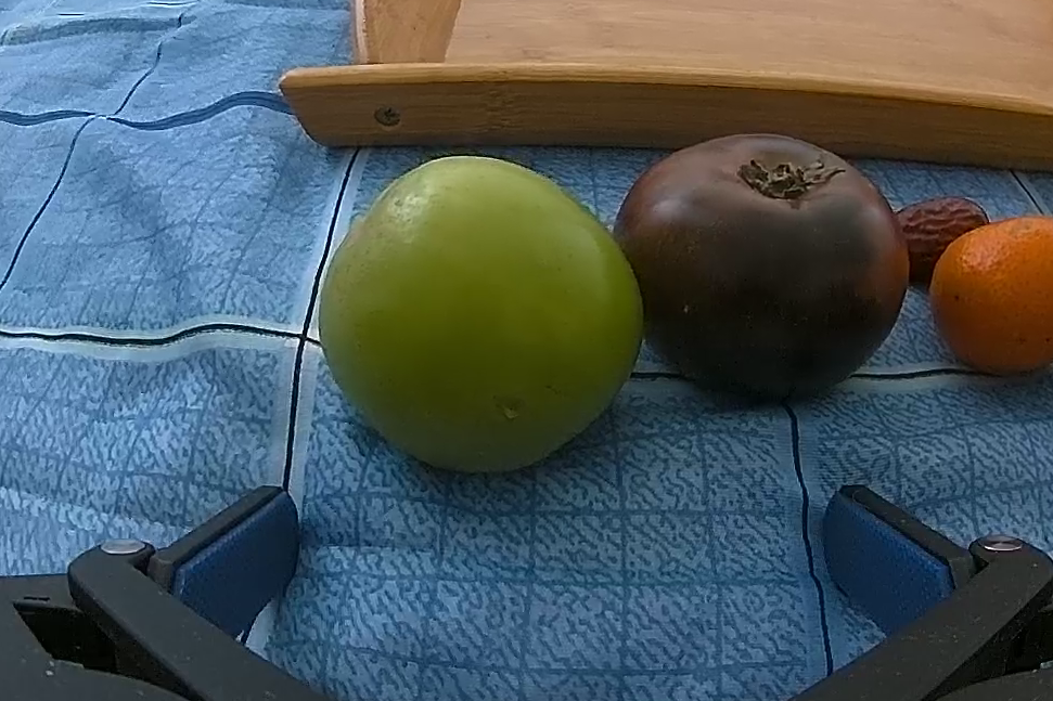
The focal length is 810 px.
Comparing the round green fruit @ (x=483, y=311) with the wooden tray @ (x=610, y=8), the nearer to the camera is the round green fruit.
To grasp the round green fruit @ (x=483, y=311), the gripper must open about 0.05 m.
Taking depth into account, the wooden tray @ (x=610, y=8) and the round green fruit @ (x=483, y=311) are 0.21 m apart.
